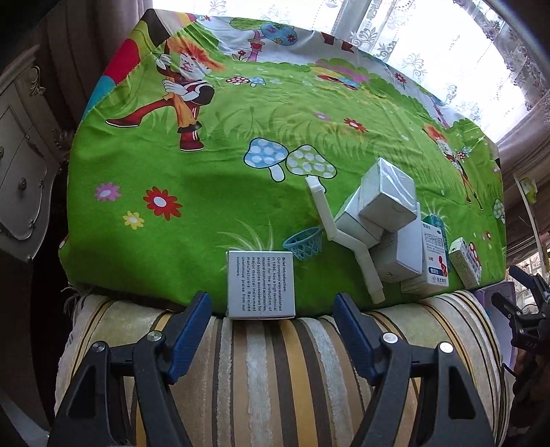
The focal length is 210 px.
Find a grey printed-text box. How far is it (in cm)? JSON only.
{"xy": [260, 284], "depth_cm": 12.3}
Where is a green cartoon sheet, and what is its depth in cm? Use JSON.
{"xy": [193, 186], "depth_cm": 18.3}
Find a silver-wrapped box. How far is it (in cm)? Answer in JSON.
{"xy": [387, 198], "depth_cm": 13.6}
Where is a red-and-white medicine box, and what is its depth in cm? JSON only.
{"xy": [435, 256], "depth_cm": 16.4}
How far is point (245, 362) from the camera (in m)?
0.107
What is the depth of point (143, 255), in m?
0.136
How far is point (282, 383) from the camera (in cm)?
9.7
